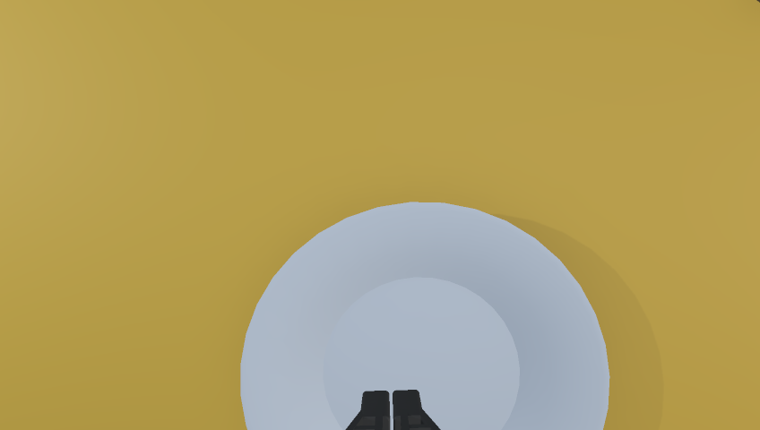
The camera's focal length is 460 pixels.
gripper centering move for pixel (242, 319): 76 millimeters to the left, 11 millimeters up
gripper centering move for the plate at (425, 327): 18 millimeters to the right, 9 millimeters up
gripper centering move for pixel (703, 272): 157 millimeters to the right, 37 millimeters up
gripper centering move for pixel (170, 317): 114 millimeters to the left, 12 millimeters up
